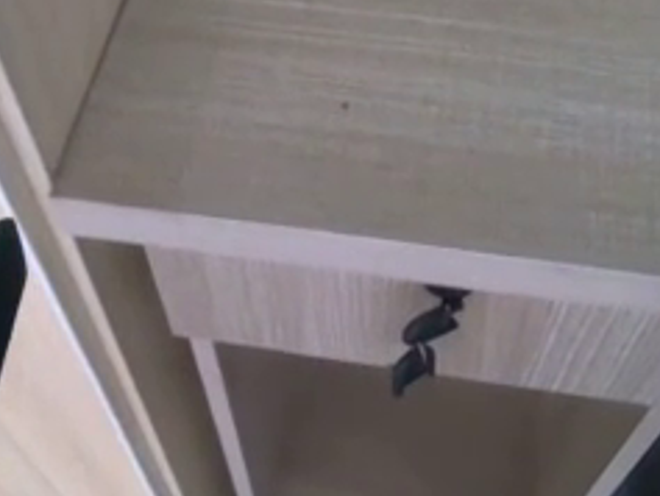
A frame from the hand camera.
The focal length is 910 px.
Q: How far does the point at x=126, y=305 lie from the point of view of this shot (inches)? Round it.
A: Roughly 18 inches from the viewpoint.
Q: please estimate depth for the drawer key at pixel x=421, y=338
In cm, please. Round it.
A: Approximately 38 centimeters.
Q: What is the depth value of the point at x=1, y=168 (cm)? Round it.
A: Depth: 33 centimeters.
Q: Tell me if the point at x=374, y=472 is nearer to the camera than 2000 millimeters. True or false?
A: true
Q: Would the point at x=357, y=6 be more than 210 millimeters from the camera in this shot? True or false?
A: true
